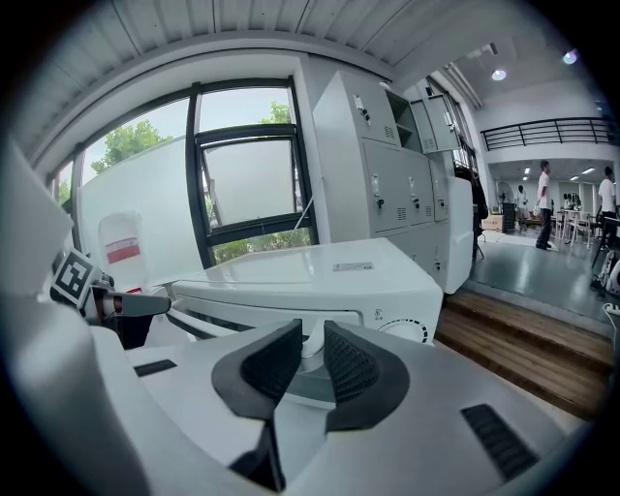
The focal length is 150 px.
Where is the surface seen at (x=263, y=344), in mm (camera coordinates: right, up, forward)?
(-26, -50, 67)

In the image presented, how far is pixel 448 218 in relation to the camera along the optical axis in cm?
85.2

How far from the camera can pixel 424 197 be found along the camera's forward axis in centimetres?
73.9

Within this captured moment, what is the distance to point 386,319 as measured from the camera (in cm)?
11.2

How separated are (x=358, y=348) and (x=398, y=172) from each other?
2.751ft

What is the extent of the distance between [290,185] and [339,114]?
2.571ft

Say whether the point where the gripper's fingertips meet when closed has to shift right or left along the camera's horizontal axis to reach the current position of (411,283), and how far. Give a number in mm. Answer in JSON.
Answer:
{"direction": "right", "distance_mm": 93}

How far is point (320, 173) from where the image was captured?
3.151 feet

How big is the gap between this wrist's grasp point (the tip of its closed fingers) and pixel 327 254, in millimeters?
149

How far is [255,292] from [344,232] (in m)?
0.743

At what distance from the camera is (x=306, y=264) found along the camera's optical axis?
0.207 meters

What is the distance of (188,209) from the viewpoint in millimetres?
914

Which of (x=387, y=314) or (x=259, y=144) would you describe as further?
(x=259, y=144)

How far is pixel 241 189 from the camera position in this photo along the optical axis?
3.658 ft

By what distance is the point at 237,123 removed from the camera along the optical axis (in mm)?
959

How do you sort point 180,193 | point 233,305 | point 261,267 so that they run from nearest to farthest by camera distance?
1. point 233,305
2. point 261,267
3. point 180,193

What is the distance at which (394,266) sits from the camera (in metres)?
0.152

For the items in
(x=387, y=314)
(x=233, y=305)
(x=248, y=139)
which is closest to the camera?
(x=387, y=314)

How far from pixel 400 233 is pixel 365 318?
72.2 centimetres

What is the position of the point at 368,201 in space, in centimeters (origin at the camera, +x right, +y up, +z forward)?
(24.2, 21.0, 60.1)

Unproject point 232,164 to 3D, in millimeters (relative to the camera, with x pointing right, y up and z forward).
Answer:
(-685, 715, 1041)

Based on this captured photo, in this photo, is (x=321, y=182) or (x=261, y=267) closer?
(x=261, y=267)

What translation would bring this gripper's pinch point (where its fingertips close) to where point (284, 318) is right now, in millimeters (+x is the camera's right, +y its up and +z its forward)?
(-24, -21, 39)

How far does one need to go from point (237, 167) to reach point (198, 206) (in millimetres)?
467

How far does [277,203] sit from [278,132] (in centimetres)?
63.6

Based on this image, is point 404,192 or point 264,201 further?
point 264,201

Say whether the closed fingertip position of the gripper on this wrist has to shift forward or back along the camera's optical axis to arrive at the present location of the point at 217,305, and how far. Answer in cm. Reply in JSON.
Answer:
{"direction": "forward", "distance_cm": 5.8}
